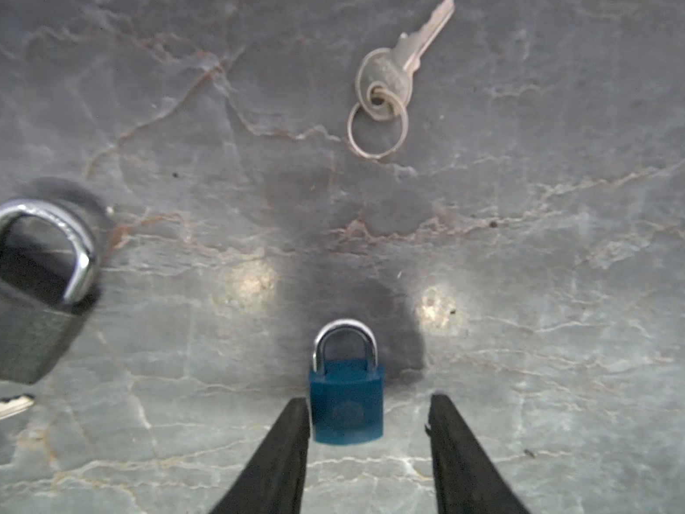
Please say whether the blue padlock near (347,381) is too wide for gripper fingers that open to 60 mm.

Nope.

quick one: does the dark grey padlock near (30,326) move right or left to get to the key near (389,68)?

Right.

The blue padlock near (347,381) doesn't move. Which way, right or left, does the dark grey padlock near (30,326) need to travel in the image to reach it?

Right.

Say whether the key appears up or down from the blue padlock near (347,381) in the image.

Up.

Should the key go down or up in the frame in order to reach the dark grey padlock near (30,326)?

Down.

